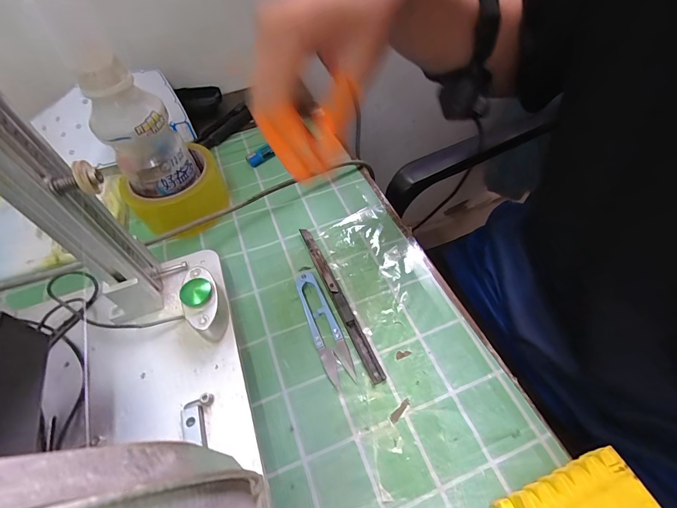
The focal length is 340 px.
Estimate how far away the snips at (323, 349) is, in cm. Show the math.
Edge pixels: (310, 269), (355, 384)
Real span across the view: about 10.5 cm
Span in the image = sqrt((355 - 310)^2 + (384 - 269)^2) = 123 px
Depth = focal length * real span / span in the image = 340 * 10.5 / 123 = 29.0 cm
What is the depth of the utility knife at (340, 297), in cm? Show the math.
Edge pixels: (305, 229), (381, 383)
Real span across the view: about 15.3 cm
Span in the image = sqrt((381 - 305)^2 + (383 - 229)^2) = 172 px
Depth = focal length * real span / span in the image = 340 * 15.3 / 172 = 30.2 cm
